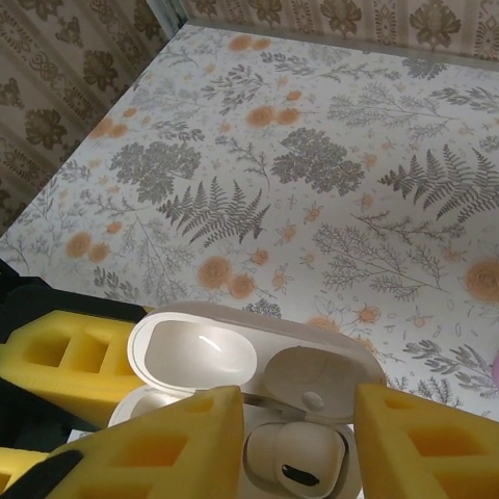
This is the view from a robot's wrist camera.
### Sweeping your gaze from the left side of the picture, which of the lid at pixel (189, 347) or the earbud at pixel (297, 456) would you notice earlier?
The lid

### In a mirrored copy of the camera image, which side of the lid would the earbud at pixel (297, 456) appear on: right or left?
Left

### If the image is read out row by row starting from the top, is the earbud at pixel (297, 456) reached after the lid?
Yes

